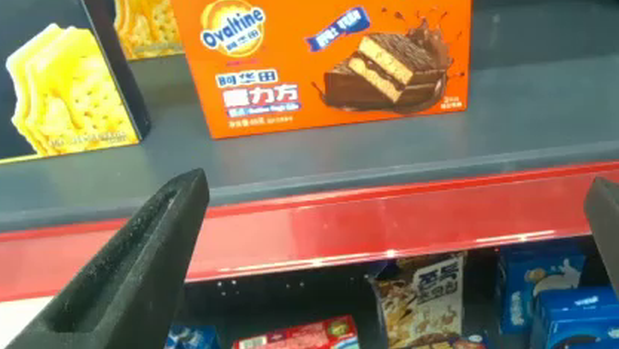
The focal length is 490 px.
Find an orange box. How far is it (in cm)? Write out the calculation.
Position in the image: (325, 36)
Edges: (187, 54), (469, 23)
Apparent size = √((469 - 187)² + (54 - 23)²) = 284 px
Actual size ≈ 16.9 cm
Distance from the camera = focal length · actual size / apparent size = 490 · 16.9 / 284 = 29.2 cm
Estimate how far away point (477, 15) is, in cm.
49.6
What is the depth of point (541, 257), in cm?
57.9
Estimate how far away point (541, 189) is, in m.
0.27
